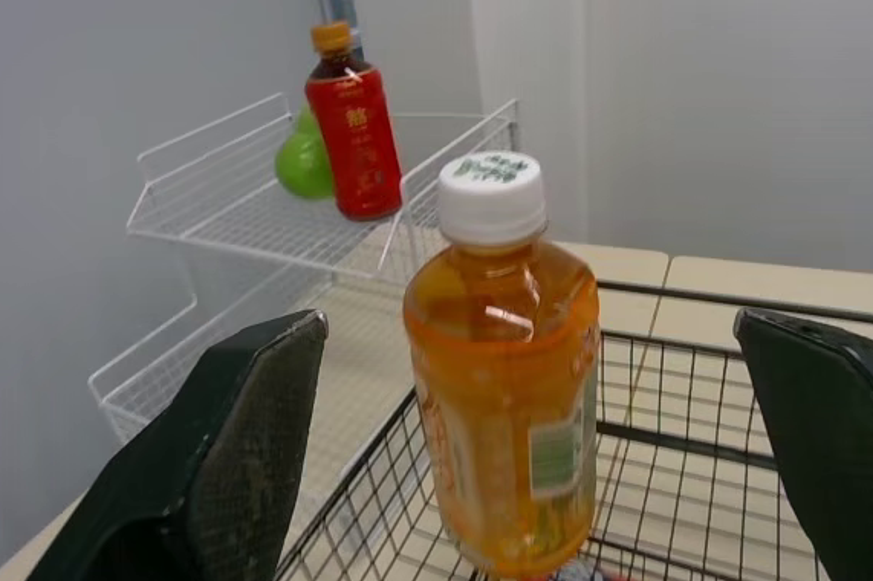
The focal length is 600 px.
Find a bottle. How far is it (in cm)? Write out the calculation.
Pixel: (500, 311)
Edges: (413, 365), (595, 365)
Apparent span = 595 − 413 = 182 px
Real span ≈ 5.5 cm
Depth = focal length × real span ÷ apparent span = 600 × 5.5 ÷ 182 = 18.1 cm
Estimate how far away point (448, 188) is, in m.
0.17
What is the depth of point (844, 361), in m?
0.07
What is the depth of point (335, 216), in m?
0.54
